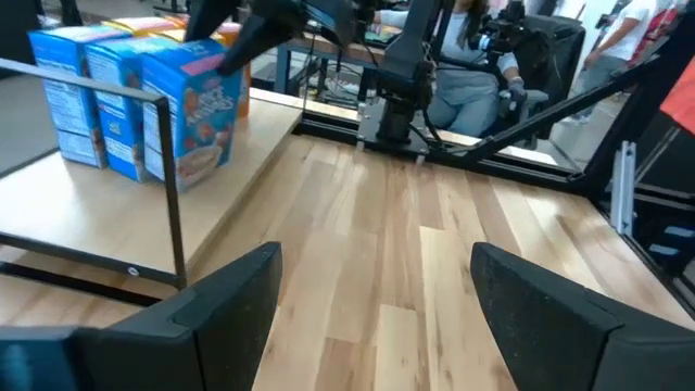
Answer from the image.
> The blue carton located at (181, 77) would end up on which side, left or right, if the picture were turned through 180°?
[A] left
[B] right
B
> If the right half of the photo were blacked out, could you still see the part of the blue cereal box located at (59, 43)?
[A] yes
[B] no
A
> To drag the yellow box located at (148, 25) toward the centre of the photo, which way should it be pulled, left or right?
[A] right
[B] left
A
